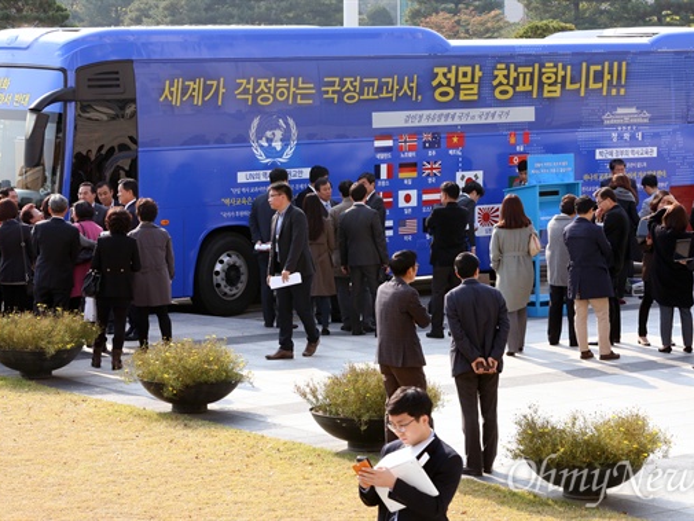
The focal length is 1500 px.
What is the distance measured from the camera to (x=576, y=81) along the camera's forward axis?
76.1 feet

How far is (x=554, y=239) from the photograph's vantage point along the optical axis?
1669 cm

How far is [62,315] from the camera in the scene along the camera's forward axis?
1553 centimetres

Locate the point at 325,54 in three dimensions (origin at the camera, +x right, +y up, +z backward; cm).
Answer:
(-31, 288, -2087)

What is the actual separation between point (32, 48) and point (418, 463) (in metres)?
13.9

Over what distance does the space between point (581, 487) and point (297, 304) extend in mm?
6598

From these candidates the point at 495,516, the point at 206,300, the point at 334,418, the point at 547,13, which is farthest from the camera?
the point at 547,13

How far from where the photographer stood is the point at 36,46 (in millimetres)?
19420

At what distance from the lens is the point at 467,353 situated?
1072cm

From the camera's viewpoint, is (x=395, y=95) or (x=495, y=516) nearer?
(x=495, y=516)

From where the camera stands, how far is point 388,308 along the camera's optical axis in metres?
11.1

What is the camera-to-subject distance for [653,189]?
21196 millimetres

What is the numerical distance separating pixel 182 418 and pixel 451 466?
652cm

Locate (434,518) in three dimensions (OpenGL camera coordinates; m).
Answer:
(0.40, -1.18, -6.81)

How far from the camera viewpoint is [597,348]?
1697 cm

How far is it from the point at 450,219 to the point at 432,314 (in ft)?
3.98

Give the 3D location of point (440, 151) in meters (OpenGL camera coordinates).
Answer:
(1.36, 1.58, -21.80)

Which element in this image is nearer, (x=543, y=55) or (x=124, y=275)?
(x=124, y=275)

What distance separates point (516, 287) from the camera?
16086mm

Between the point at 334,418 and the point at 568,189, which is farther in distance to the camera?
the point at 568,189

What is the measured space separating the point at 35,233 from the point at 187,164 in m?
3.96

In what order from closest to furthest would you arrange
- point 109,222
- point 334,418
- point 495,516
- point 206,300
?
point 495,516 < point 334,418 < point 109,222 < point 206,300

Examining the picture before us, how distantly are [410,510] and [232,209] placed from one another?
13.5 metres
